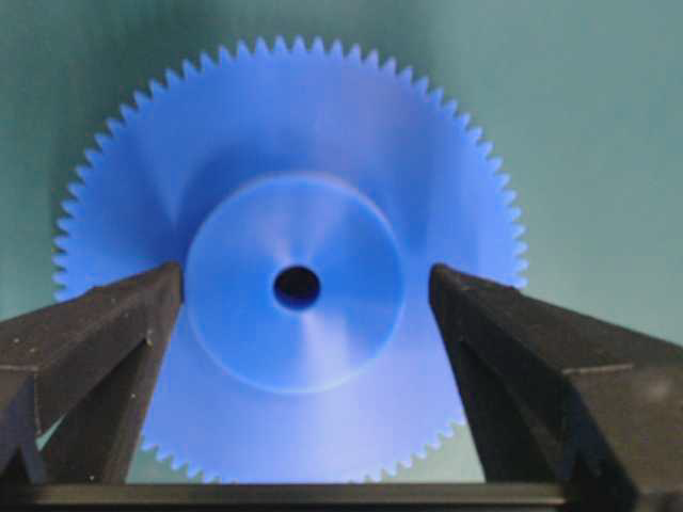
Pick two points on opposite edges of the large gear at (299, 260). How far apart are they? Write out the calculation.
True size ≈ 12.4 cm
Endpoints: (56, 260), (523, 260)
Apparent size = 523 - 56 = 467 px
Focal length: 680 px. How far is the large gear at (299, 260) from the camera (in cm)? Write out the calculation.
Depth = focal length · true size / apparent size = 680 · 12.4 / 467 = 18.1 cm
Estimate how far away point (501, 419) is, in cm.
13.2
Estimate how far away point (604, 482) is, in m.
0.09
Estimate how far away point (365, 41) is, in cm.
19.2
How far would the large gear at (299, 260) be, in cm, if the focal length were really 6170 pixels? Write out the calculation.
Depth = focal length · true size / apparent size = 6170 · 12.4 / 467 = 163.8 cm
